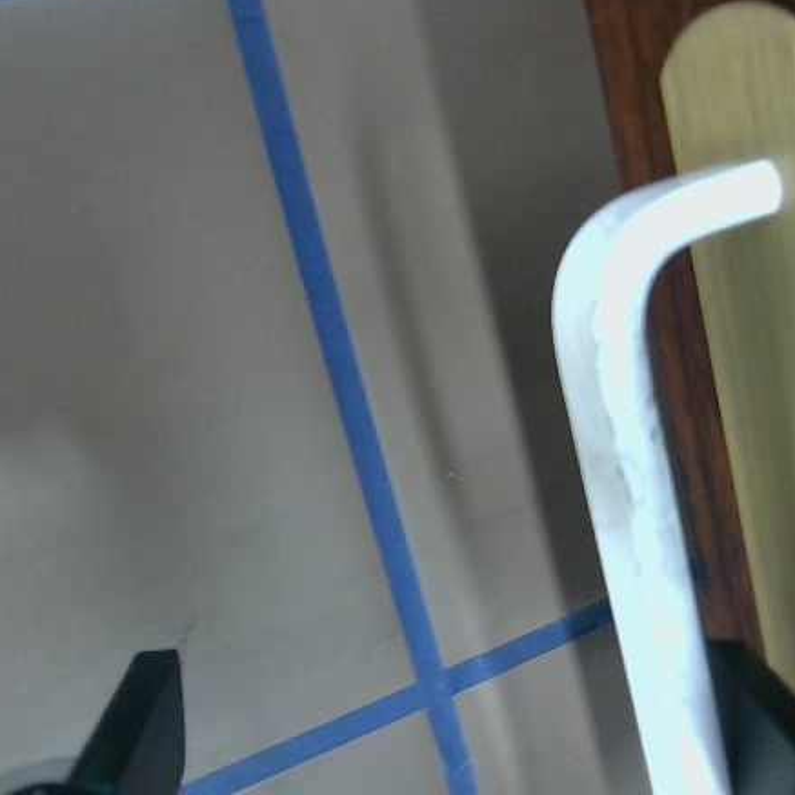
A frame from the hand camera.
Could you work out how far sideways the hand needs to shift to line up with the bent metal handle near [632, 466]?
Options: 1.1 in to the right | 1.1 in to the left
1.1 in to the right
